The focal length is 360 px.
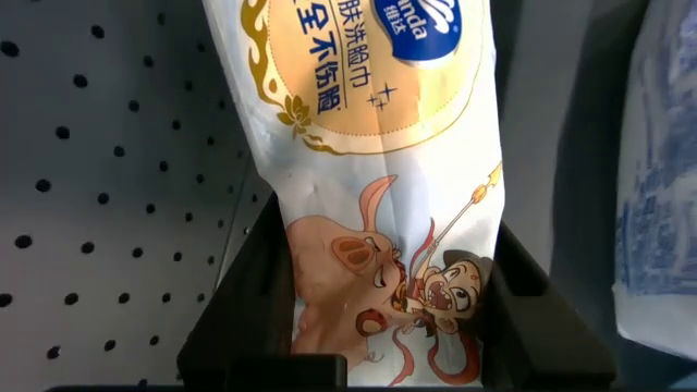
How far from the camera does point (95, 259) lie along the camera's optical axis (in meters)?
0.19

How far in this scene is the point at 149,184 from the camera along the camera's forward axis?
0.21 meters

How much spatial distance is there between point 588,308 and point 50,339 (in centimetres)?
26.7

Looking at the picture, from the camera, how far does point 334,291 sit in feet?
0.34

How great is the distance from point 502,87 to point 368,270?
0.600 ft

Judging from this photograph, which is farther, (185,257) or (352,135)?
(185,257)

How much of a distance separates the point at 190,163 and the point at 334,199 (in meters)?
0.16

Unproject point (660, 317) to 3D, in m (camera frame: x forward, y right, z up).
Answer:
(0.123, 0.110, -0.039)

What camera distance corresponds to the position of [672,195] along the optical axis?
12.2 centimetres

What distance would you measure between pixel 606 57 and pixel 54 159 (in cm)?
29.4

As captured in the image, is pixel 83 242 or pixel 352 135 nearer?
pixel 352 135

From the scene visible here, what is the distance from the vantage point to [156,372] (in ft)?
0.73

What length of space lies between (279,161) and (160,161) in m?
0.14

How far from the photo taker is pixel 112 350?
7.91 inches

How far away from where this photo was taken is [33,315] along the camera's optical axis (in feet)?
0.56

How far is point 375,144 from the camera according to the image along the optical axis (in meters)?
0.09

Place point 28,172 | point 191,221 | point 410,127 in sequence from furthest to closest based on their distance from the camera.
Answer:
point 191,221
point 28,172
point 410,127

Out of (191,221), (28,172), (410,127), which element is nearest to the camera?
(410,127)

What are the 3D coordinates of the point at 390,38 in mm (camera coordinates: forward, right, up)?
(87, 11, 41)

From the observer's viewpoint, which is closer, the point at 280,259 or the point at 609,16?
the point at 280,259

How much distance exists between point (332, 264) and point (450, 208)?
3.5 cm

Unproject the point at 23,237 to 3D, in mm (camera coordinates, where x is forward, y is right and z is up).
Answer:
(162, -145, -15)

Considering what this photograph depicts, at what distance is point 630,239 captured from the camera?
0.15 metres
